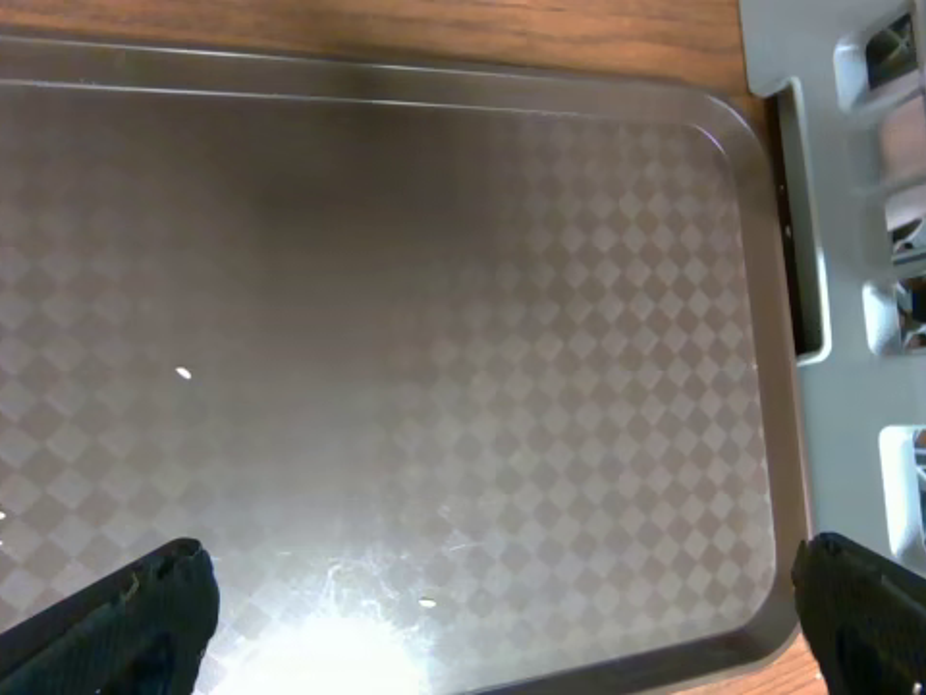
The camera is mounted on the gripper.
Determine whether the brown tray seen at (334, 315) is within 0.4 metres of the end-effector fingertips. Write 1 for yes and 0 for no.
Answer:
1
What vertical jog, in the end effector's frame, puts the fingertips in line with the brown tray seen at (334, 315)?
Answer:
0.036 metres down
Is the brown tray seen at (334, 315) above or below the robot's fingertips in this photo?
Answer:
above
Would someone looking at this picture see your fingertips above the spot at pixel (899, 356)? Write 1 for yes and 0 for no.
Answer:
0
